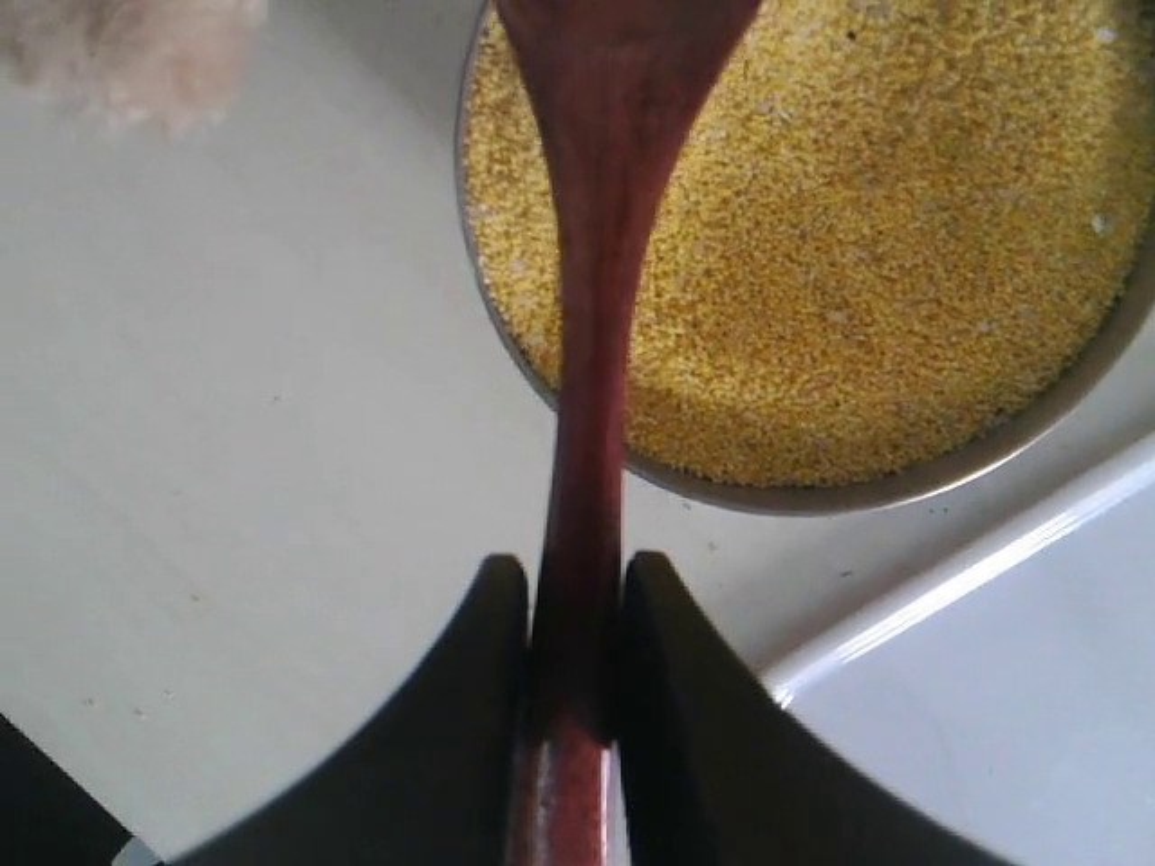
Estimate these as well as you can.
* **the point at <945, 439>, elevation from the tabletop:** 61 millimetres.
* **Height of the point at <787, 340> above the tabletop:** 58 millimetres.
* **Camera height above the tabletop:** 260 millimetres.
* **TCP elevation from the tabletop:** 152 millimetres.
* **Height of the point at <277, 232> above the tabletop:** 0 millimetres.
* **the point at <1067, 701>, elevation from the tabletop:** 0 millimetres.
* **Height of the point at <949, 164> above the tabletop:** 55 millimetres.
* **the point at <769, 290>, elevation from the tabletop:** 52 millimetres.
